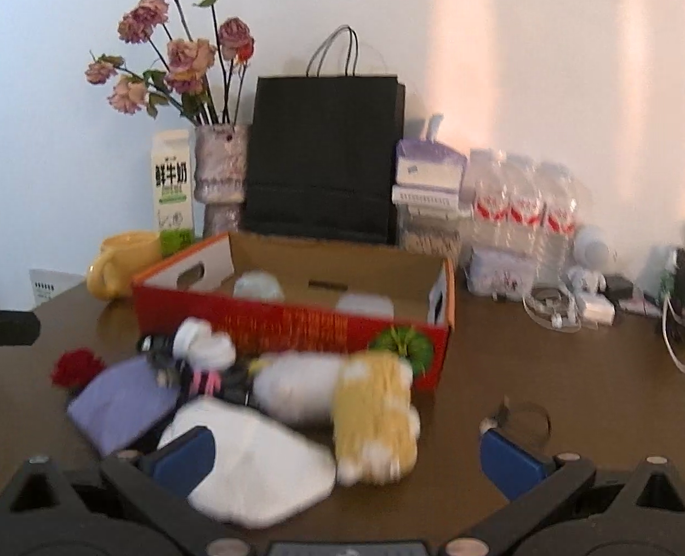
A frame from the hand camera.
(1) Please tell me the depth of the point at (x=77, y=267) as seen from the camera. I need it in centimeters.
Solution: 106.8 centimeters
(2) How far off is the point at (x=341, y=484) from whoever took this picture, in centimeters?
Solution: 25.7 centimeters
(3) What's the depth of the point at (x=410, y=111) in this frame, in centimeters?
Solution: 70.1 centimeters
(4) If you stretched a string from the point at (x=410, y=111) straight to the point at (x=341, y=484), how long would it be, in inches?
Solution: 25.4 inches
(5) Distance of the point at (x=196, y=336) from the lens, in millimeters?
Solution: 330 millimeters
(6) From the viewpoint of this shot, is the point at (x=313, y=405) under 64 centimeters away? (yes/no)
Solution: yes
